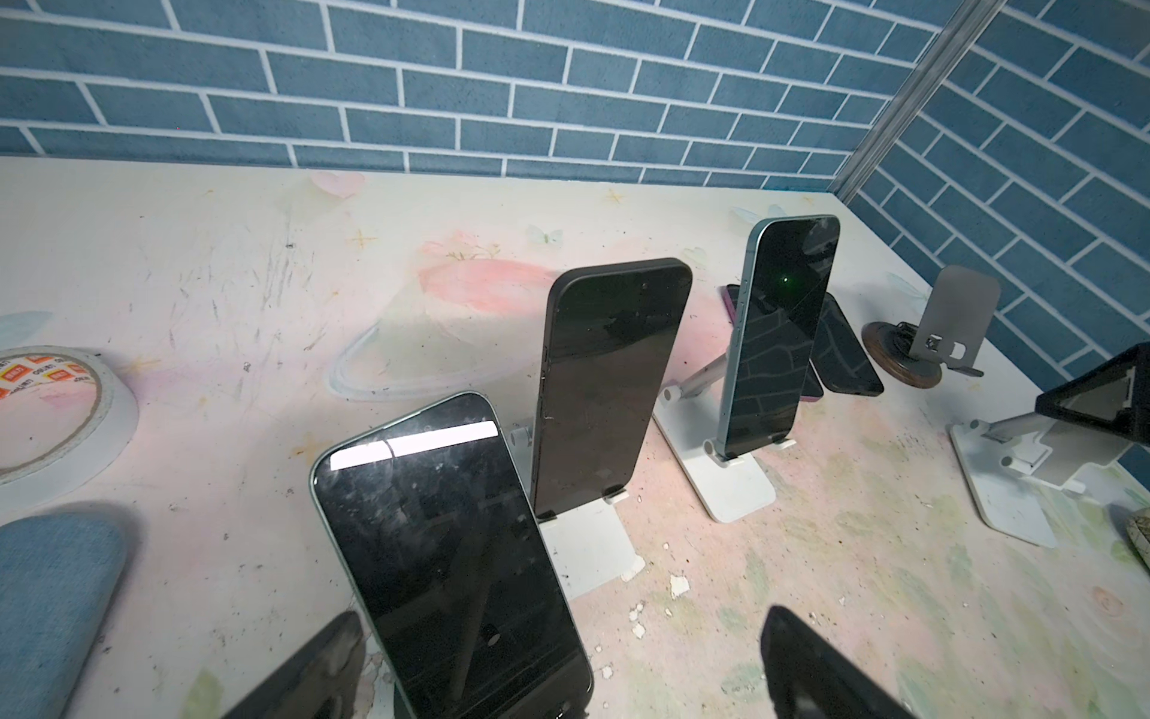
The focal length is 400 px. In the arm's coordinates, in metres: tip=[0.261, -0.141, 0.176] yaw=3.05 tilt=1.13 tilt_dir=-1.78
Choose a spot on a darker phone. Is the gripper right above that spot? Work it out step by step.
Darker phone: pixel (792, 245)
Going straight down, the gripper lands at: (507, 668)
Offset right in the image ≈ 0.144 m
Offset up in the image ≈ 0.187 m
Image right, in the arm's axes = (cos(yaw), sin(yaw)) = (cos(3.05), sin(3.05)) = (-0.996, 0.091)
Image up, in the arm's axes = (-sin(yaw), cos(yaw)) = (-0.091, -0.996)
Move = offset right × image right + offset up × image up = 0.144 × (-0.996, 0.091) + 0.187 × (-0.091, -0.996) = (-0.160, -0.173) m
Goal = tip + move = (0.261, -0.141) + (-0.160, -0.173) = (0.101, -0.314) m
Distance to move = √((-0.160)² + (-0.173)²) = 0.236 m
Lined up (within 0.02 m)? 0.236 ≥ 0.02, so no
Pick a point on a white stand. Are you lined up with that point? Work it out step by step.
White stand: pixel (732, 485)
Going straight down, the gripper lands at: (507, 668)
Offset right in the image ≈ 0.183 m
Offset up in the image ≈ 0.123 m
Image right, in the arm's axes = (cos(yaw), sin(yaw)) = (cos(3.05), sin(3.05)) = (-0.996, 0.091)
Image up, in the arm's axes = (-sin(yaw), cos(yaw)) = (-0.091, -0.996)
Move = offset right × image right + offset up × image up = 0.183 × (-0.996, 0.091) + 0.123 × (-0.091, -0.996) = (-0.193, -0.106) m
Goal = tip + move = (0.261, -0.141) + (-0.193, -0.106) = (0.068, -0.247) m
Distance to move = √((-0.193)² + (-0.106)²) = 0.220 m
Lined up (within 0.02 m)? 0.220 ≥ 0.02, so no
